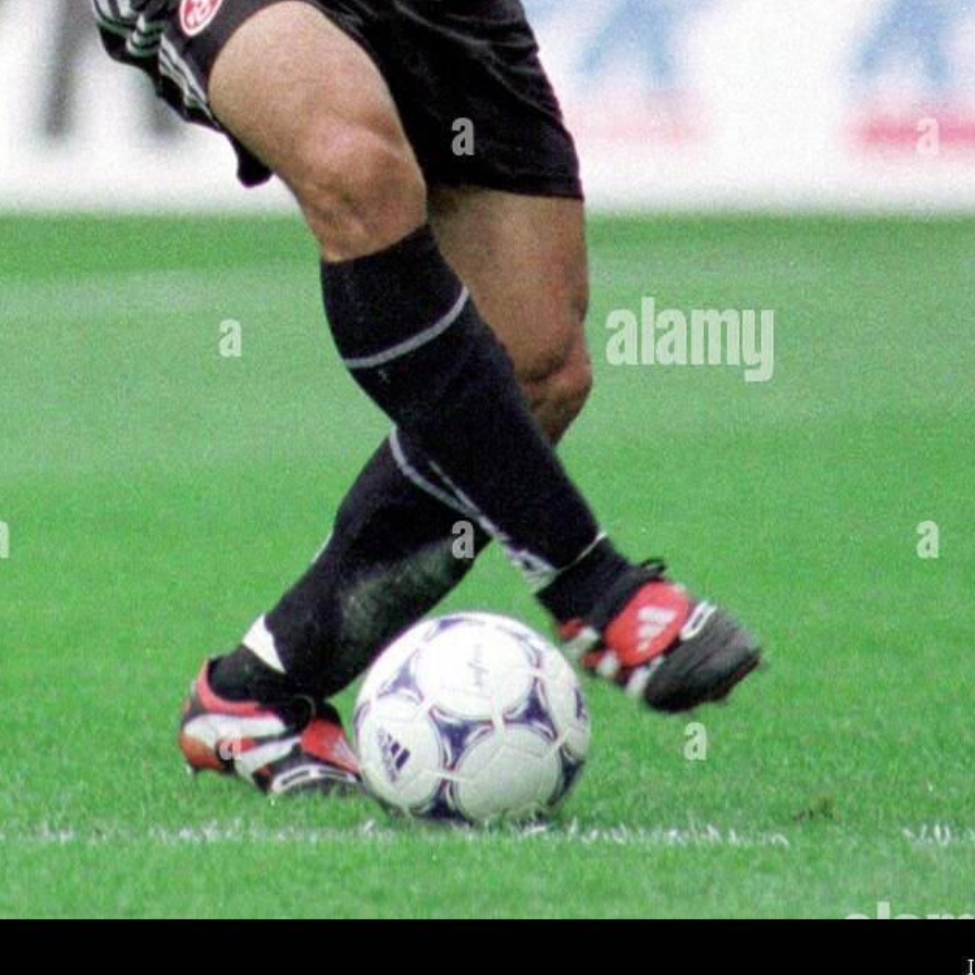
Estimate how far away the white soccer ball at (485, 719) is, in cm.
534.8
